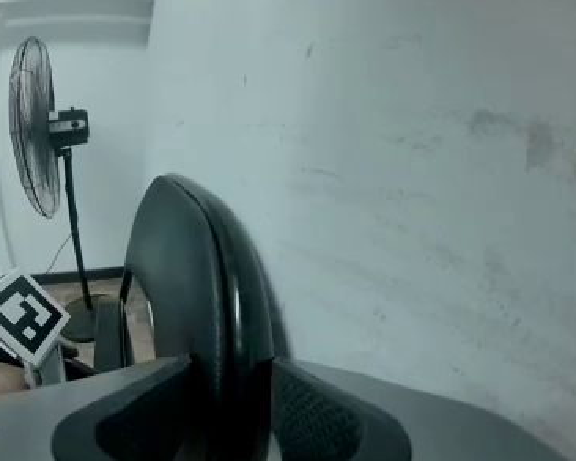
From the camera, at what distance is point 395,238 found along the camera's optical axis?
7.0cm

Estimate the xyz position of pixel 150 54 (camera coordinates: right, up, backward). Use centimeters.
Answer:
(-58.2, 83.0, -83.8)

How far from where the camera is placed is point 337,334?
3.41 inches

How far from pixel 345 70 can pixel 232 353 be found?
12.4 cm

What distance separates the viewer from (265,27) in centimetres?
11.5

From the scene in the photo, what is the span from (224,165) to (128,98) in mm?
1472

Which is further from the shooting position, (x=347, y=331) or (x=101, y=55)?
(x=101, y=55)

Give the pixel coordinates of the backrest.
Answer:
(205,304)

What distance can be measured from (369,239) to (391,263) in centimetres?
1.0

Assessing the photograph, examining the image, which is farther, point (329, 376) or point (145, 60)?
point (145, 60)

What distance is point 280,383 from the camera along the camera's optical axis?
9.3 centimetres

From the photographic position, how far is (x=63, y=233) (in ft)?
3.586

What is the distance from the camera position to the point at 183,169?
272mm

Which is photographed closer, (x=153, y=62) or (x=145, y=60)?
(x=153, y=62)

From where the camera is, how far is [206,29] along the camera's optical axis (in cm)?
19.6

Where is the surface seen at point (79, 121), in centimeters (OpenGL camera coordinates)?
(-82.9, 47.6, -70.4)

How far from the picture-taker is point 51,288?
1.078 meters

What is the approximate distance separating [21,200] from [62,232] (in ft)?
1.094
